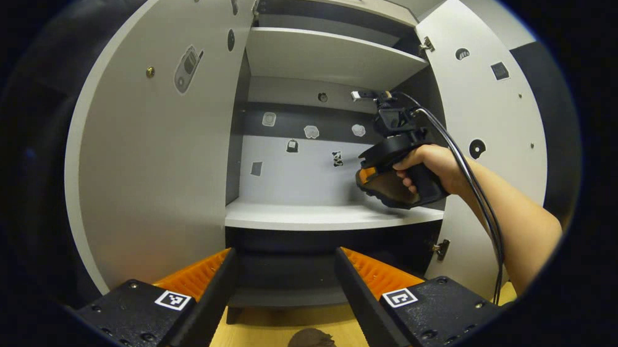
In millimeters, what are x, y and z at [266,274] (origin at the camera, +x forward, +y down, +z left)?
(445, 302, 102)

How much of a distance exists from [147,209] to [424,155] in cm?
32.6

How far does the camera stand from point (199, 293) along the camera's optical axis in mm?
78

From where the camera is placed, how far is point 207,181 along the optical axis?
211 mm

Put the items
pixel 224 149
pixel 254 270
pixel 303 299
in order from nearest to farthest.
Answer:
pixel 224 149, pixel 303 299, pixel 254 270

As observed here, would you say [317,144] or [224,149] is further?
[317,144]

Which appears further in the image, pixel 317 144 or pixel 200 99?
pixel 317 144

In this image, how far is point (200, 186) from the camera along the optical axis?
0.19m

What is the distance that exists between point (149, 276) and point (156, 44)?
16.6 cm

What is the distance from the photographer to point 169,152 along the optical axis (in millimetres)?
115

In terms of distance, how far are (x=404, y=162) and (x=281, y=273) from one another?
423 millimetres

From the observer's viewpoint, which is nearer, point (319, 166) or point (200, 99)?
point (200, 99)

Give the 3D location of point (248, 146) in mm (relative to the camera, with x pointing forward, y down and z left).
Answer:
(534, -88, 172)

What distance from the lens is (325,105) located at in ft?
1.91

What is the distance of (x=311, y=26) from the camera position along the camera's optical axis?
1.505ft

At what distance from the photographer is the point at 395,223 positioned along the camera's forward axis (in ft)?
1.14

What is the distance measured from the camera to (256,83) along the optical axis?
0.53m

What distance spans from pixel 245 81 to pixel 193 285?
515mm

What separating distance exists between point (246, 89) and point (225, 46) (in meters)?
0.31

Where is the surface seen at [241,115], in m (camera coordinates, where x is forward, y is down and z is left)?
(0.475, -0.172, 0.174)

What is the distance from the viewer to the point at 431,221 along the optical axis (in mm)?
407

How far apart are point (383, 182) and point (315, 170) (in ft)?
0.86

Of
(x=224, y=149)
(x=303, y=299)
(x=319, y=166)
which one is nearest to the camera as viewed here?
(x=224, y=149)
